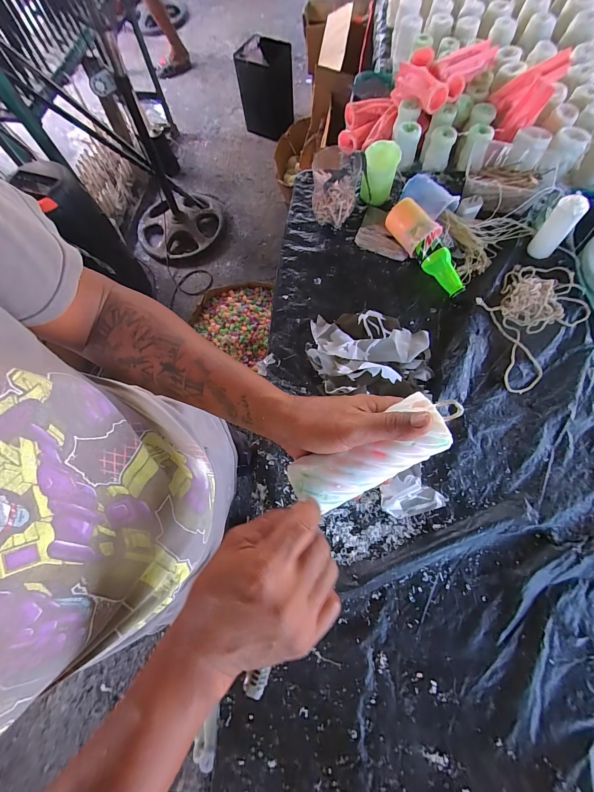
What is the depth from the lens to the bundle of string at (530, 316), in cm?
58.5
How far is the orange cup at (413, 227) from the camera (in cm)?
64.6
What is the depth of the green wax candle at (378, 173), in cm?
67.2
